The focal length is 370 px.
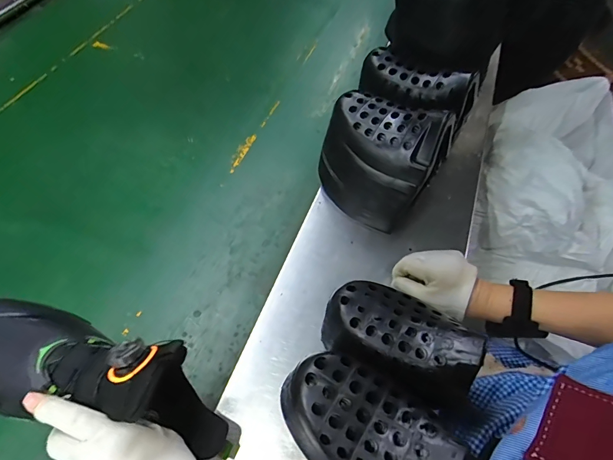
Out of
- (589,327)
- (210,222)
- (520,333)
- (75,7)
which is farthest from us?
(75,7)

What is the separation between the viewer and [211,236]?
56.3 cm

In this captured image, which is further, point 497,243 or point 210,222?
point 497,243

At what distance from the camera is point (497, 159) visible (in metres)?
0.658

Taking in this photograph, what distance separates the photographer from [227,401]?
411 mm

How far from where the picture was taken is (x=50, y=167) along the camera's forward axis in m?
0.598

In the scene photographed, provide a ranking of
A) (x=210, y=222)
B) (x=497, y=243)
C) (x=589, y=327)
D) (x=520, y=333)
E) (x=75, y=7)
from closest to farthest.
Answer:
1. (x=589, y=327)
2. (x=520, y=333)
3. (x=210, y=222)
4. (x=497, y=243)
5. (x=75, y=7)

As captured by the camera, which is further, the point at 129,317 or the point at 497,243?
the point at 497,243

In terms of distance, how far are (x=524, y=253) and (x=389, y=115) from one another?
360 mm

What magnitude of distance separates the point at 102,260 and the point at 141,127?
0.919 ft

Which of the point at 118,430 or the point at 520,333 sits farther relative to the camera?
the point at 520,333

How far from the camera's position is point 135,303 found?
0.493 meters

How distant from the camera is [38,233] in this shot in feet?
1.801

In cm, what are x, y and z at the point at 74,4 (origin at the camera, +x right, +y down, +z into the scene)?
(-57.3, -55.7, 91.4)

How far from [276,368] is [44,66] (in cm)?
77.7

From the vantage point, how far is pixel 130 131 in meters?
0.668

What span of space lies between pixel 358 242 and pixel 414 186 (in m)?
0.120

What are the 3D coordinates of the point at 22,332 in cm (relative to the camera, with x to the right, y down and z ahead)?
(-24.3, 8.8, 31.7)

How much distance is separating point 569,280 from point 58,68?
3.365 ft

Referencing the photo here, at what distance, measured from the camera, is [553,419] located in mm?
253

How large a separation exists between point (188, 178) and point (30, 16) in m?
0.636

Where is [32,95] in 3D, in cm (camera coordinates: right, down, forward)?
(-53.2, -26.0, 71.7)

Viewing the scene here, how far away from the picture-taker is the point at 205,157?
2.091 feet
